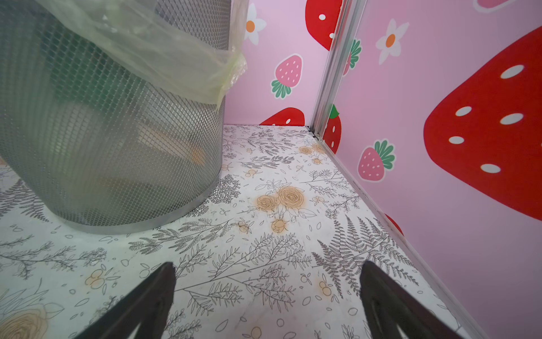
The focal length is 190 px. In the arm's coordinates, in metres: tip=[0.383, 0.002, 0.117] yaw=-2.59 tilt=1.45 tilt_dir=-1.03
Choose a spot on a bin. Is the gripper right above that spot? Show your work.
Bin: at (117, 141)
Going straight down, the gripper lands: below the image
Offset right in the image ≈ -0.124 m
Offset up in the image ≈ 0.083 m
Image right, in the arm's axes = (cos(yaw), sin(yaw)) = (cos(-2.59), sin(-2.59)) = (-0.852, -0.524)
Image up, in the arm's axes = (-sin(yaw), cos(yaw)) = (0.524, -0.852)
Move = offset right × image right + offset up × image up = -0.124 × (-0.852, -0.524) + 0.083 × (0.524, -0.852) = (0.149, -0.006) m
New position = tip + move = (0.383, 0.002) + (0.149, -0.006) = (0.532, -0.004) m
Distance to move = √(0.149² + (-0.006)²) = 0.149 m
Lined up (within 0.02 m)? 0.149 ≥ 0.02, so no
